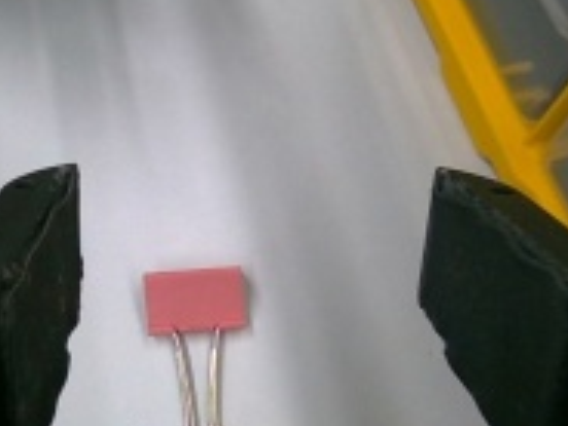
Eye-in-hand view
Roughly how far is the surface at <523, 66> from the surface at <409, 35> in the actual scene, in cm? 7.6 cm.
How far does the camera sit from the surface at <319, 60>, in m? 0.351 m.
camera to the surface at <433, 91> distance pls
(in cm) 34.9 cm.
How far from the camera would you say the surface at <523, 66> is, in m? 0.304 m.
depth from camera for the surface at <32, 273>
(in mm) 72 mm.
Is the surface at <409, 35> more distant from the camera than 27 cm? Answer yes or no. Yes.
